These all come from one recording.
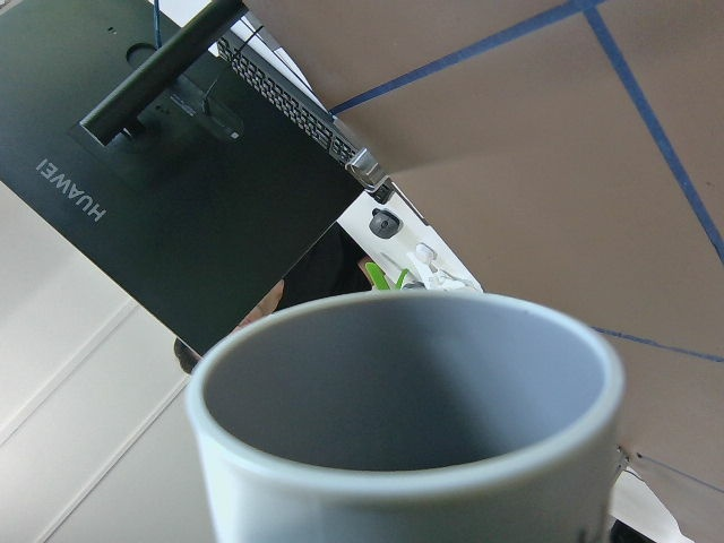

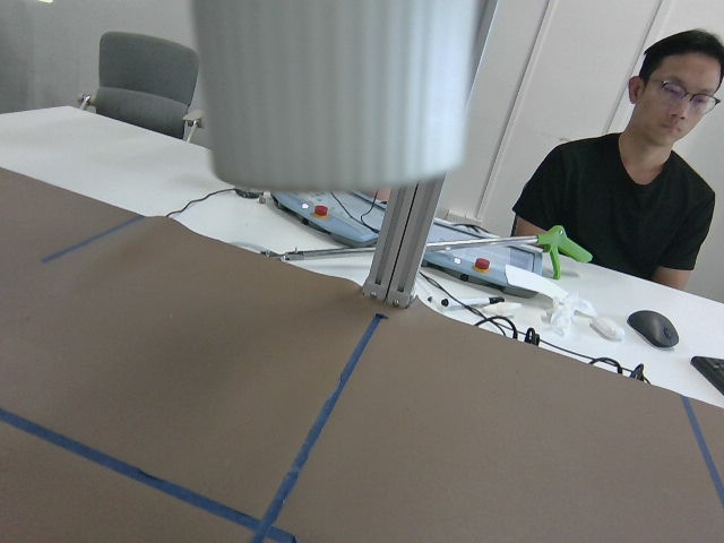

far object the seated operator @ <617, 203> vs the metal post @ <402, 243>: The seated operator
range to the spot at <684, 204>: 131.7 centimetres
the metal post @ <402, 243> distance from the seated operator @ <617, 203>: 91.7 centimetres
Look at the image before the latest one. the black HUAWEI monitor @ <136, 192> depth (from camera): 67.0 centimetres
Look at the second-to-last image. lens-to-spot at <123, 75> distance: 68.9 centimetres
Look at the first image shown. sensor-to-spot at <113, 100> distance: 63.7 centimetres
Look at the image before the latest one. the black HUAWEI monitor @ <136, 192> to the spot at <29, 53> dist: 23.0 centimetres
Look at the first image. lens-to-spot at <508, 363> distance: 14.3 centimetres
